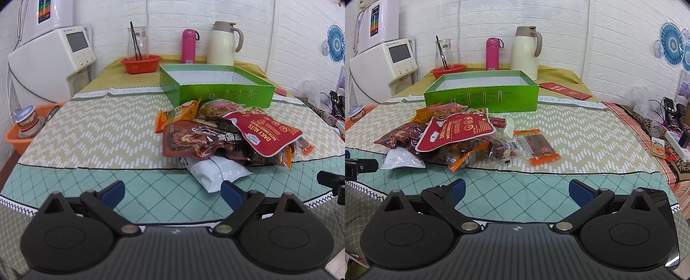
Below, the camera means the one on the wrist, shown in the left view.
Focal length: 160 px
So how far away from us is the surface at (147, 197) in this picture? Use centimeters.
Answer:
From where the picture was taken, the surface at (147, 197) is about 18.8 centimeters away.
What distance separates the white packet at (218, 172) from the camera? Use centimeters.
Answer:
From the lens, the white packet at (218, 172) is about 18.7 centimeters away.
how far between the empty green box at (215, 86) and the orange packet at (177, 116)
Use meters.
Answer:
The 3D distance between the empty green box at (215, 86) and the orange packet at (177, 116) comes to 0.113 meters.
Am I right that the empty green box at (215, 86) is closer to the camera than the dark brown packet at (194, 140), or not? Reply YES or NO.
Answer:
NO
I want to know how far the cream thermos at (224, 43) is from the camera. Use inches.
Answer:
The camera sees the cream thermos at (224, 43) at a depth of 23.3 inches.
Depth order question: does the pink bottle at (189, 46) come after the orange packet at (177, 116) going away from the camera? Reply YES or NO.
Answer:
YES
